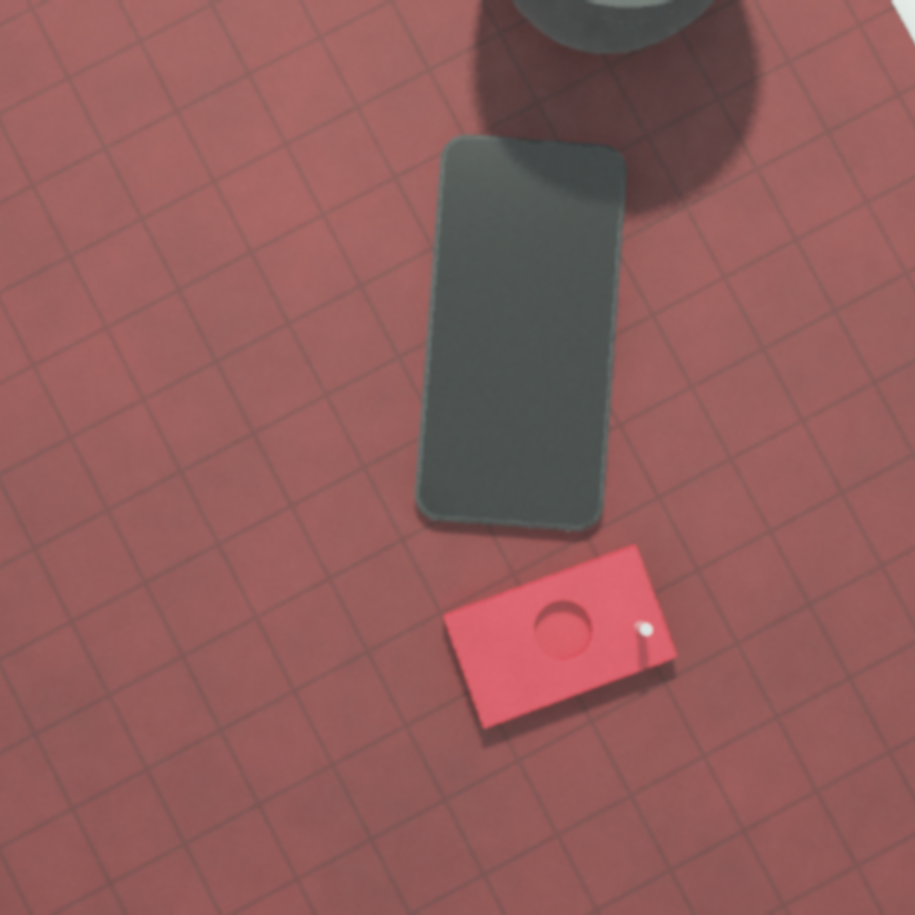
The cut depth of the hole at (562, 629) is 0.7cm.
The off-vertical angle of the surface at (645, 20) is 2 deg.
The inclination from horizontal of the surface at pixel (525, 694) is 0 deg.
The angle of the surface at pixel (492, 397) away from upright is 90 deg.
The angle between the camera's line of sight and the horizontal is 86 deg.
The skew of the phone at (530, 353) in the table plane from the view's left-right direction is 86 deg.
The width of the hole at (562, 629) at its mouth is 2.4cm.
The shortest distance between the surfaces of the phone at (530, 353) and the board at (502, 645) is 1.3cm.
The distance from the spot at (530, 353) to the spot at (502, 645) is 11.8cm.
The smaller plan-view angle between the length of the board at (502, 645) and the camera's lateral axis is 20 deg.
